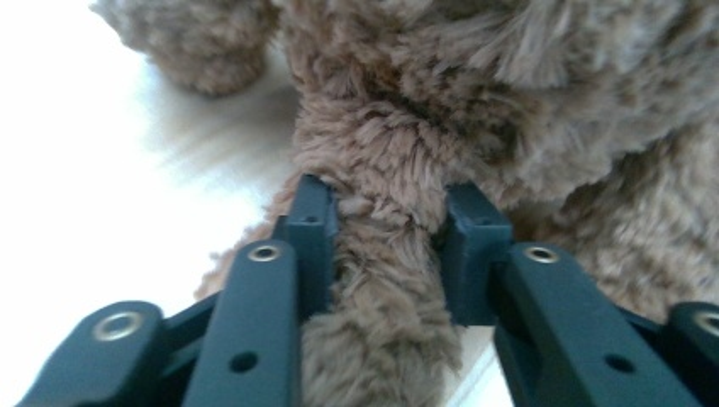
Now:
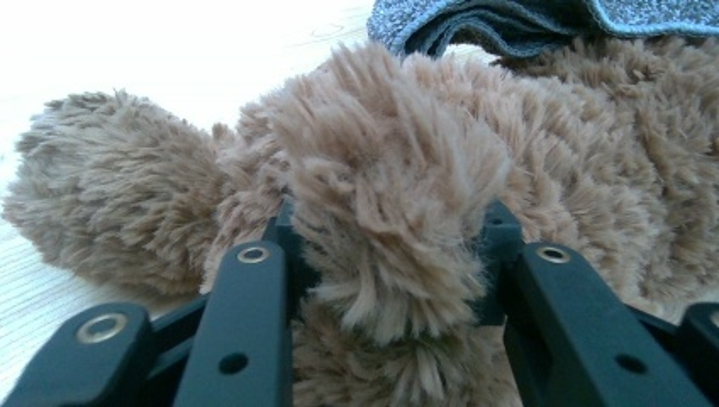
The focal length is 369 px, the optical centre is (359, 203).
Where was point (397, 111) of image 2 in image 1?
out of view
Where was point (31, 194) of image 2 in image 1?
out of view
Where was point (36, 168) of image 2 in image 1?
out of view
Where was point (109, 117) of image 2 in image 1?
out of view
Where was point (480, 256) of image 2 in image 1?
moved
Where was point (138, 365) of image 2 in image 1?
on the gripper
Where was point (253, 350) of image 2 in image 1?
on the gripper
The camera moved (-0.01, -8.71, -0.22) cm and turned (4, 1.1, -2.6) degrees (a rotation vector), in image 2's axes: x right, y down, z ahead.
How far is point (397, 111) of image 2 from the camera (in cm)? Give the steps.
In image 1: out of view, so can't triangulate
Estimated depth ≈ 7.9 cm
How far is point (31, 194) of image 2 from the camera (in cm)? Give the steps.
In image 1: out of view, so can't triangulate
Estimated depth ≈ 13.0 cm
